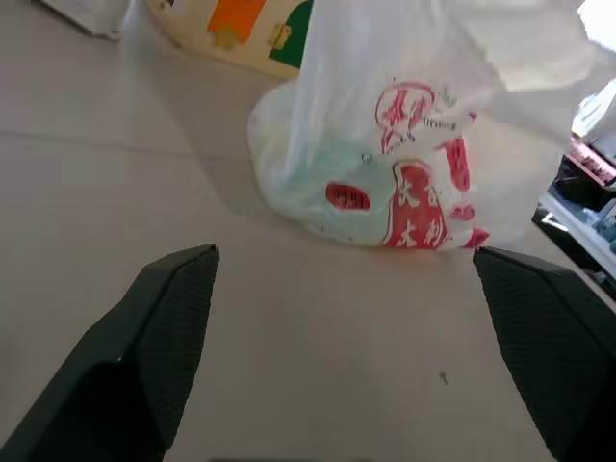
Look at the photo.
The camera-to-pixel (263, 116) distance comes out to 0.278 m.
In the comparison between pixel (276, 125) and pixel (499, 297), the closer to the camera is pixel (499, 297).
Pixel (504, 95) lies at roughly 0.271 m from the camera.
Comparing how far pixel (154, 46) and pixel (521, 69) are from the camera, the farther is pixel (154, 46).
